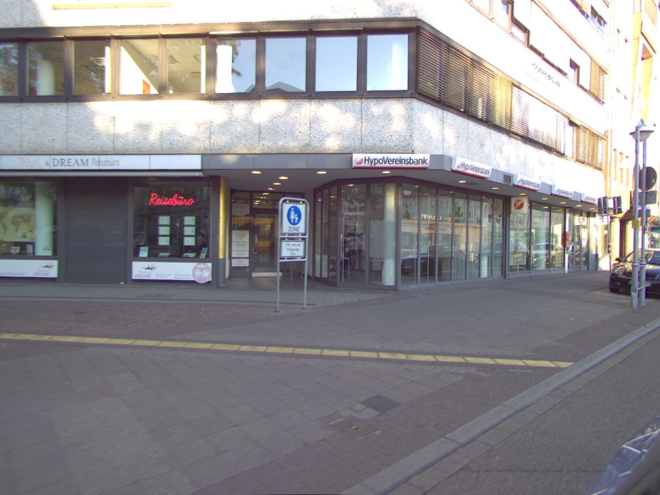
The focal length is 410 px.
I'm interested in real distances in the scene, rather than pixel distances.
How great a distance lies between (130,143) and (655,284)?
49.6ft

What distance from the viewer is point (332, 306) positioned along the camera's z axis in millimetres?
8730

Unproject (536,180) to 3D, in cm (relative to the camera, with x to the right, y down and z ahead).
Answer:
(647, -204, 1325)

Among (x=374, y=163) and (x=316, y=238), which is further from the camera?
(x=316, y=238)

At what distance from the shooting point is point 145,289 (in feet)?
33.8

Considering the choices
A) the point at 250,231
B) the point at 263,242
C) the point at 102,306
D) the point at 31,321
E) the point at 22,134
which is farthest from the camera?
the point at 263,242

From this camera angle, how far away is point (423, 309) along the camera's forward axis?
8.61 metres

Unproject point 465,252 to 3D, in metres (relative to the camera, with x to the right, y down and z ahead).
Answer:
(4.55, 0.16, 14.11)

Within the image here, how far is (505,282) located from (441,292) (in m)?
4.04

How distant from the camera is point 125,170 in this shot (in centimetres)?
1021

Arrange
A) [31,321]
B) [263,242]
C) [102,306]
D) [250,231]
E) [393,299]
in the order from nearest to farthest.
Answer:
[31,321], [102,306], [393,299], [250,231], [263,242]

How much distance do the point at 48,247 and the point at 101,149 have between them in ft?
11.4

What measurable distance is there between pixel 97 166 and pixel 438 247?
31.8 ft

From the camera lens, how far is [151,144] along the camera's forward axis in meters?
10.7

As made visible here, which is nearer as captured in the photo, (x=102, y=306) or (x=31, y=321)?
(x=31, y=321)

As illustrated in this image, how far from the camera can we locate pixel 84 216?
1139 centimetres

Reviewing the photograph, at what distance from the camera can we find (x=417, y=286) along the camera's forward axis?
460 inches

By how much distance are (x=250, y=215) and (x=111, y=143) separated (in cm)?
514

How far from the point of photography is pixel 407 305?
8.93m

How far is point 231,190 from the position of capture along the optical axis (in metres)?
14.3

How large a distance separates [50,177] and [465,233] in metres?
12.9

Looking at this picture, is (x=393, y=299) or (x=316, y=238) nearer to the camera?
(x=393, y=299)

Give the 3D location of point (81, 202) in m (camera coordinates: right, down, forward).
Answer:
(-7.14, -1.24, 11.37)
